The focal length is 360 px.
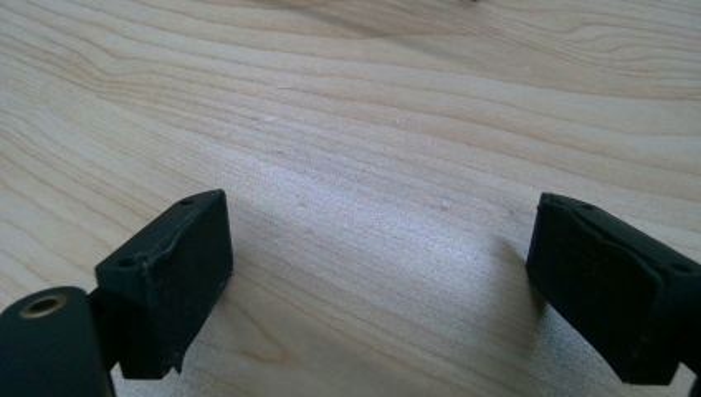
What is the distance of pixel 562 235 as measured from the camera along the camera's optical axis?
77 millimetres

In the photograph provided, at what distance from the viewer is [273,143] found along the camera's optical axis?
0.390ft

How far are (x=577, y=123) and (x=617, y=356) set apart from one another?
0.087 m

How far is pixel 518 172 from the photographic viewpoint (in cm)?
11.4

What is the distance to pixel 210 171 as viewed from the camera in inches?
4.49

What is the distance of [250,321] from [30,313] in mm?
47

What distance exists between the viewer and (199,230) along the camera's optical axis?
73mm

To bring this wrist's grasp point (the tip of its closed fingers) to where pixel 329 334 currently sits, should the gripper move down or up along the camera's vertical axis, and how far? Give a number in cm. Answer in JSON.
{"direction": "down", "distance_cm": 2.9}

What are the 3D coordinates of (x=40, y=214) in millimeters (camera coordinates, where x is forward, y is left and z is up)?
(107, 93, -5)

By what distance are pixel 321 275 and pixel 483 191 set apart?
56mm

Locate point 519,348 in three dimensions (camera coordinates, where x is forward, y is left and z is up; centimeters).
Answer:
(9.1, -4.3, -3.8)

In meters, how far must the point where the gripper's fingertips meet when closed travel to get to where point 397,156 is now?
0.022

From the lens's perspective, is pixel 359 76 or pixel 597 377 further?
pixel 359 76

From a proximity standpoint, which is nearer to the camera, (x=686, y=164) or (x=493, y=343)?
(x=493, y=343)

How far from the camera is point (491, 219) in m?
0.107

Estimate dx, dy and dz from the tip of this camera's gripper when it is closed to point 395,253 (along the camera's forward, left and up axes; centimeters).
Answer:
(-1.0, -0.4, -0.9)

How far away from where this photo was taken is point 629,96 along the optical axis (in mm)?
128

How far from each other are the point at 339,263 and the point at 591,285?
0.193 ft

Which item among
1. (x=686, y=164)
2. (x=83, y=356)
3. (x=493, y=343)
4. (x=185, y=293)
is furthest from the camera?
(x=686, y=164)

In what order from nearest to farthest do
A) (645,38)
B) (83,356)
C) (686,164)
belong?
(83,356) < (686,164) < (645,38)

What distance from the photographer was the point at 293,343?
0.301ft

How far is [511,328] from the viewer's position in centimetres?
9.3

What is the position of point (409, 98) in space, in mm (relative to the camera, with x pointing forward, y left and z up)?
(128, -21, 35)

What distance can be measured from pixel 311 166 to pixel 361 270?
3.7 cm

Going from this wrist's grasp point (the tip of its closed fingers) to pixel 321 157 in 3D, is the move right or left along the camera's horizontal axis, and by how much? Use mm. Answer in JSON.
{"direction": "left", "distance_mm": 18}

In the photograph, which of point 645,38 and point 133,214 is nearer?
point 133,214

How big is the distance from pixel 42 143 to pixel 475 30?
0.532 ft
